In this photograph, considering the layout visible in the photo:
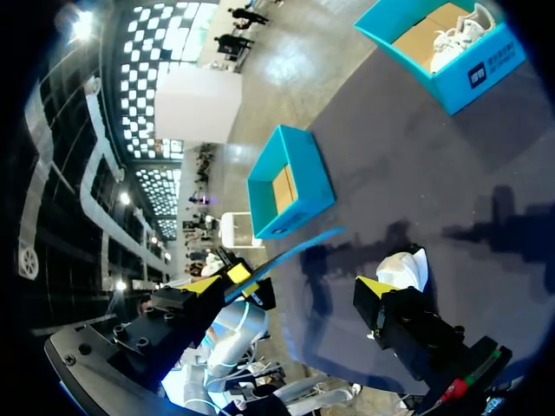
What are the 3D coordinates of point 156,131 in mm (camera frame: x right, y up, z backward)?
(-4524, 2779, -4512)

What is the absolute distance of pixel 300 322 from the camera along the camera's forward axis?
0.70m

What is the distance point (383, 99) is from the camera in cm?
37.1

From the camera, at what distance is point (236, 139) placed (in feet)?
15.84

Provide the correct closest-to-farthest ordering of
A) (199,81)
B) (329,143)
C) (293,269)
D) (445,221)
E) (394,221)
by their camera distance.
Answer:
(445,221) → (394,221) → (329,143) → (293,269) → (199,81)

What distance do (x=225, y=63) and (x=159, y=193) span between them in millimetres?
6232

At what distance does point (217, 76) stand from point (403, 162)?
6568mm

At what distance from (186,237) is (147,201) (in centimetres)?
260.4

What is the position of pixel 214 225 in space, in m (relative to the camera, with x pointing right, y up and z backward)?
(-2.024, -0.340, -4.622)

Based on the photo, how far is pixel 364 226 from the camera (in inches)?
17.84

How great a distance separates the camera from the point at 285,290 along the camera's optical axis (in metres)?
0.81

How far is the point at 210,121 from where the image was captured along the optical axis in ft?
16.37

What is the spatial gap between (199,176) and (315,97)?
6.69 meters

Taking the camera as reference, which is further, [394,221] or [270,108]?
[270,108]

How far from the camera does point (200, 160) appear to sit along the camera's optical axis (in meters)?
7.02

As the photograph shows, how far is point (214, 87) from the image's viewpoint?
4333mm

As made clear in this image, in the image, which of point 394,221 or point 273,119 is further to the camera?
point 273,119

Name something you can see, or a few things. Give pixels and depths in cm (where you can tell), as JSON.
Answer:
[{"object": "shoe", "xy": [405, 268], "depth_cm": 26.5}, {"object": "insole", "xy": [290, 251]}]
